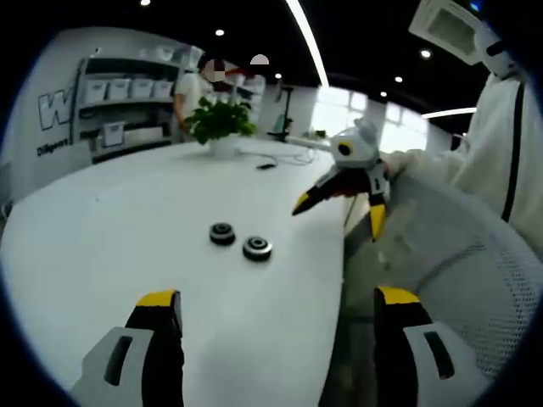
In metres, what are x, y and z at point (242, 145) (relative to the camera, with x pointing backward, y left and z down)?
(-1.304, 0.254, -0.481)

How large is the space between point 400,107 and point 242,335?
18.461ft

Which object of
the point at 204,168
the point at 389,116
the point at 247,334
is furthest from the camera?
the point at 389,116

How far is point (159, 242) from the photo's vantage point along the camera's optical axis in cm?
24.8

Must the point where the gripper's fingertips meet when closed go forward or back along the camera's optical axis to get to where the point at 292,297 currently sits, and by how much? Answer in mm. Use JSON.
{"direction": "forward", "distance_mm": 89}

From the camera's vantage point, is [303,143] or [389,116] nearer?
[303,143]

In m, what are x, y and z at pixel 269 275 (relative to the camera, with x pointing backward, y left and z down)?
(-0.234, 0.008, 0.091)

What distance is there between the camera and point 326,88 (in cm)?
403.5

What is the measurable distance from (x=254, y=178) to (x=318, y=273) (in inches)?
16.77

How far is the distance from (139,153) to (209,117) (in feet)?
1.85

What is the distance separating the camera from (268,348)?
13.9cm

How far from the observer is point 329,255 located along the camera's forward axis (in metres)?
0.29

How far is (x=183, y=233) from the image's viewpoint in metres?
0.28

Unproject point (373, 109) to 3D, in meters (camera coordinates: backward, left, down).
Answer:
(-3.822, -2.660, -2.669)

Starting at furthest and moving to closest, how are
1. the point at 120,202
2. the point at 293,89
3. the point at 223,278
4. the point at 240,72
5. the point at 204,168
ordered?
the point at 240,72 > the point at 293,89 > the point at 204,168 > the point at 120,202 > the point at 223,278

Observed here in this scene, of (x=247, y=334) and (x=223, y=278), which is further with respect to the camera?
(x=223, y=278)

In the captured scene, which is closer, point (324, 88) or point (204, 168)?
point (204, 168)

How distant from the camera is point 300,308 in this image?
0.622 feet

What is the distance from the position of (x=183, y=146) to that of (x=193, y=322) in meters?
1.24

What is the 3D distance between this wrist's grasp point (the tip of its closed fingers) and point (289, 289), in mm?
110

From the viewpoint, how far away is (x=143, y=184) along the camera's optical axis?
43.8cm

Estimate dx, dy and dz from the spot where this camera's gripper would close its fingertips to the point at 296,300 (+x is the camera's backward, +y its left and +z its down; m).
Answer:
(-0.084, -0.022, 0.054)

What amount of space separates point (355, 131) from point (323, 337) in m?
0.29

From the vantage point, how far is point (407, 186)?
25.6 cm

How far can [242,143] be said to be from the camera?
1416 mm

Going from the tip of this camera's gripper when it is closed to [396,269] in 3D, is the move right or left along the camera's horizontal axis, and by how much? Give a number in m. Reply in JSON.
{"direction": "right", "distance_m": 0.173}

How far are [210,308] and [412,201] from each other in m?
0.33
